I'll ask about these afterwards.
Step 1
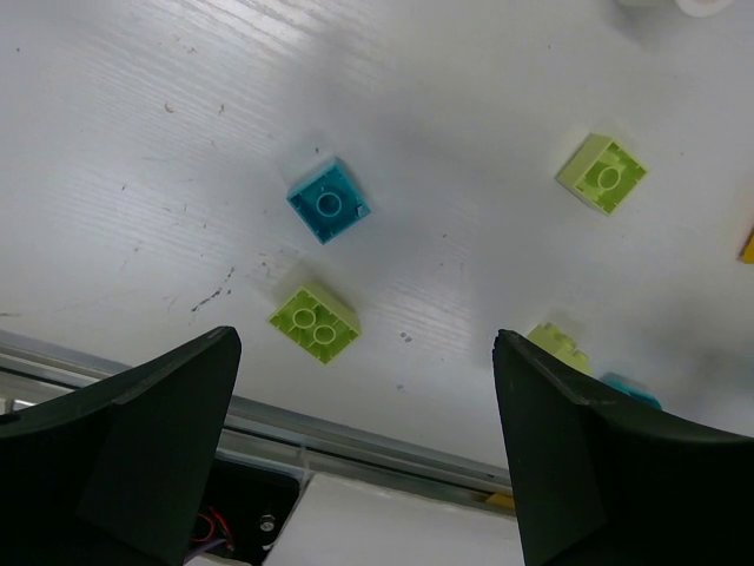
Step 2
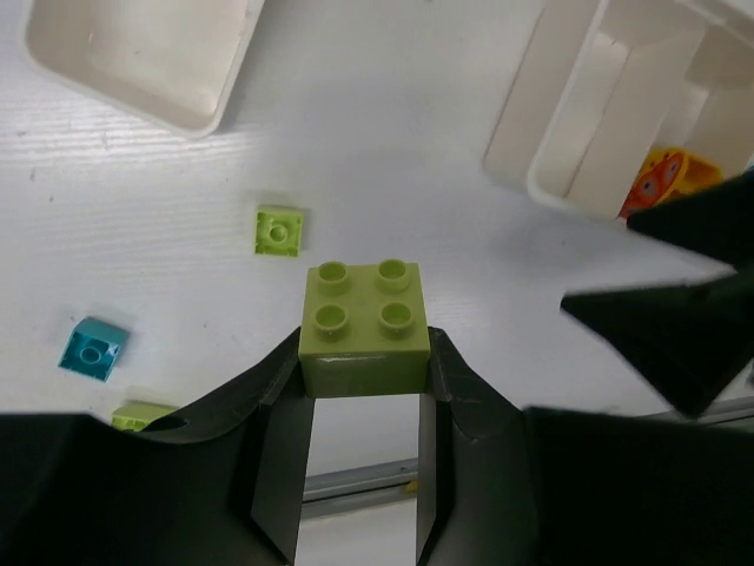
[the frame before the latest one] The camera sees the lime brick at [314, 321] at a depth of 271 millimeters.
